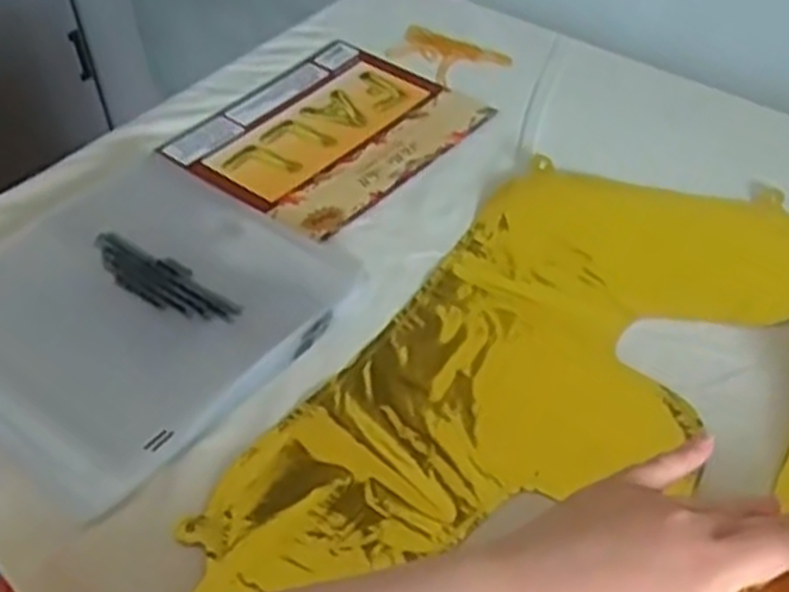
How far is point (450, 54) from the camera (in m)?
0.772
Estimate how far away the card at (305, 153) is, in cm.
69.6
